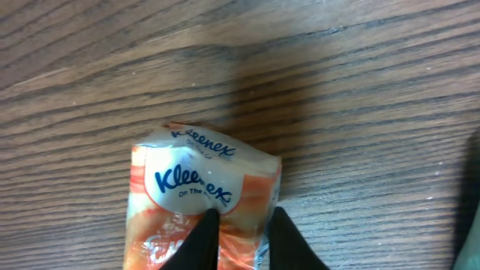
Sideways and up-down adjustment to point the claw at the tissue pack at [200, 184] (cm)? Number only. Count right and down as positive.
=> (-1.3, -1.8)
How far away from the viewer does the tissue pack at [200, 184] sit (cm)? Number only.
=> 8.7
